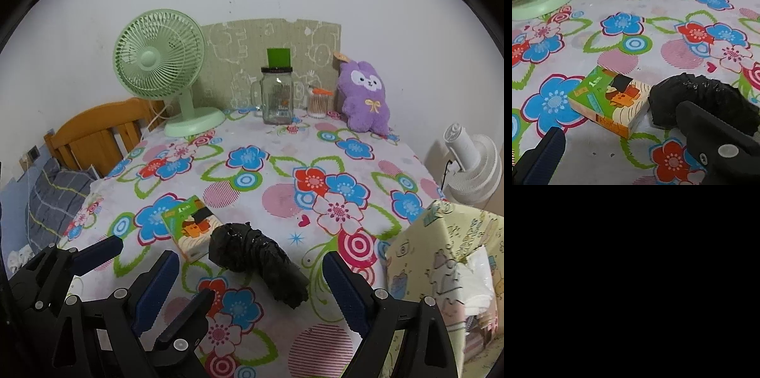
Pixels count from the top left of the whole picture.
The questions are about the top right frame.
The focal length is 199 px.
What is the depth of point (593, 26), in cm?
32.9
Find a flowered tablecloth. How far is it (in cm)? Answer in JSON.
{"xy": [622, 50], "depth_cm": 27.6}
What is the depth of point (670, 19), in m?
0.337
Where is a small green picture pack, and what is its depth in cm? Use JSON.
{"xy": [612, 104], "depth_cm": 17.6}
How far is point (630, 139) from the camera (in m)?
0.179
